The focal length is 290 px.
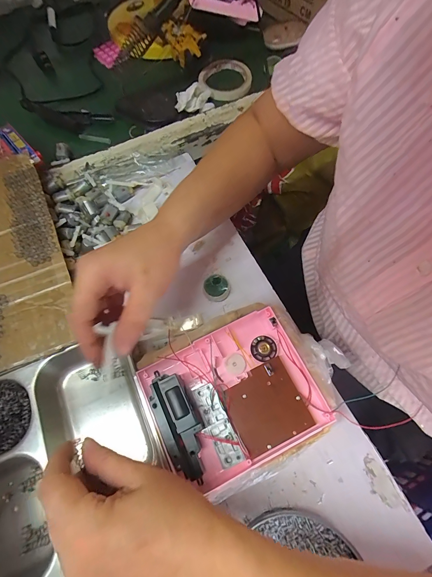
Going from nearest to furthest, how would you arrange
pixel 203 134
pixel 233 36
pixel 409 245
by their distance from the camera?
pixel 409 245
pixel 203 134
pixel 233 36

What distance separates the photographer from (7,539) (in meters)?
0.282

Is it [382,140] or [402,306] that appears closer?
[382,140]

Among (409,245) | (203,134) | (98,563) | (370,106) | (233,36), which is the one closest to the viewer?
(98,563)

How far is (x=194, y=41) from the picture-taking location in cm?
52.8

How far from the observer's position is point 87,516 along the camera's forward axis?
0.169 metres

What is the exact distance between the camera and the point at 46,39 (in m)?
0.567

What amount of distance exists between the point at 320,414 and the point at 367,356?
0.116 metres

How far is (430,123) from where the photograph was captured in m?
0.182

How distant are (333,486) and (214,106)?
56.6 centimetres

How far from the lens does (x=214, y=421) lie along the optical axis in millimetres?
287

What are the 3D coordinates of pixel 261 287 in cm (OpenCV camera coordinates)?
(5.8, -0.1, 37.2)

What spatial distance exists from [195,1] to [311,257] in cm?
49.2

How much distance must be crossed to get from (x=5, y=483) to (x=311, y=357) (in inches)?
13.68

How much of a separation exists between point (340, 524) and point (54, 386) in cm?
33.5

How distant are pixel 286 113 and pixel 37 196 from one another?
311 mm

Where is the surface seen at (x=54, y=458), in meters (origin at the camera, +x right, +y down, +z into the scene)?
(-0.116, 0.121, 0.206)

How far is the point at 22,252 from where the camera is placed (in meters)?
0.346

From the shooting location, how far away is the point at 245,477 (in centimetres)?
27.0

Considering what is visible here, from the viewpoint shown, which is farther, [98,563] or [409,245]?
[409,245]

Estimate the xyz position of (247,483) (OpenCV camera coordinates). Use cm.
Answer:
(2.9, 18.1, 26.8)

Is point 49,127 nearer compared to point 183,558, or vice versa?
point 183,558

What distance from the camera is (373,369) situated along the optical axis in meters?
0.355
